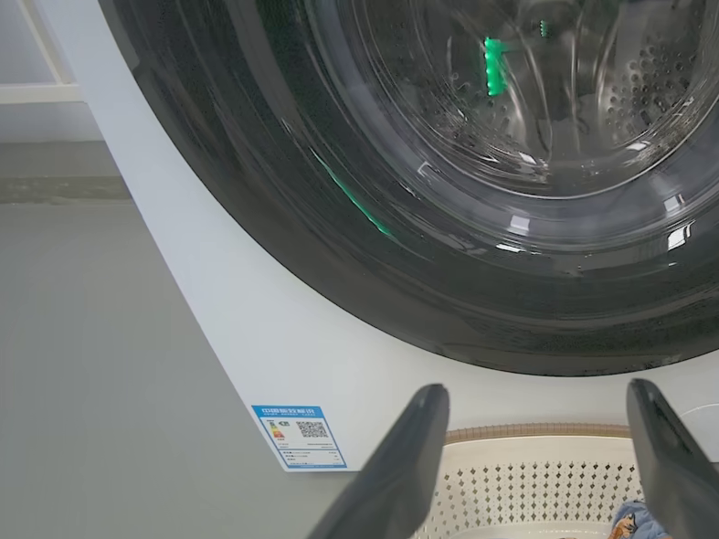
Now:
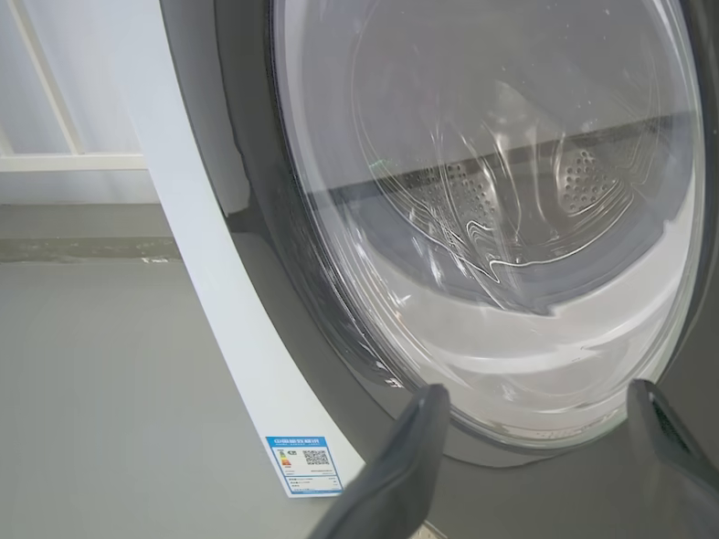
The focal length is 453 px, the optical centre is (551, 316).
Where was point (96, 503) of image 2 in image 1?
[74, 471]
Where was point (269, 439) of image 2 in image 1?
[256, 408]
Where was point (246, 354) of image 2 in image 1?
[218, 309]
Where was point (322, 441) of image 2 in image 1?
[317, 411]
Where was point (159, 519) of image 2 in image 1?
[142, 491]
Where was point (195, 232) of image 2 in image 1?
[137, 146]
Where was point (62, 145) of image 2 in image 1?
[46, 74]
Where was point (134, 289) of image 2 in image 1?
[127, 232]
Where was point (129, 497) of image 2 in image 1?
[110, 464]
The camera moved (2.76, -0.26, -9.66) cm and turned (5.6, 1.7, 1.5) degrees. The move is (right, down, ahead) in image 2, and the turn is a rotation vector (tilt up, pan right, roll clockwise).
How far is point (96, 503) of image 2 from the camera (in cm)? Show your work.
Same point in image 1: (74, 471)
Lens distortion: too large to triangulate
Depth ≈ 55.1 cm
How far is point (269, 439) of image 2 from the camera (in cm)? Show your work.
Same point in image 1: (256, 408)
Lens distortion: small
With the camera's turn undone = (256, 408) rotated by (-5.6, -1.7, -1.5) degrees = (232, 466)
Disparity in x = 232 - 269 = -37 px
Pixels from centre = 232 - 551 = -319 px
Depth = (focal length · move right - pixels from centre · move ahead) / disparity = (453 · 2.76 - (-319) · (-9.66)) / (-37) = (1250.28 - 3081.54) / (-37) = -1831.26 / (-37) = 49.5 cm
